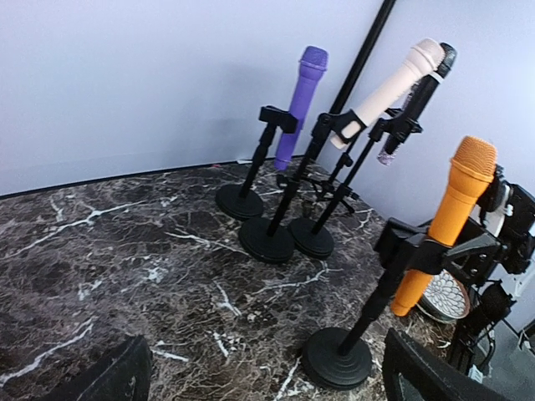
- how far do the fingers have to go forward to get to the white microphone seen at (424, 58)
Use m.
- 0.324 m
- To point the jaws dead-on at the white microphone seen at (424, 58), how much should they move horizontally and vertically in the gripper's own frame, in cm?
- right by 23.0 cm / up by 14.0 cm
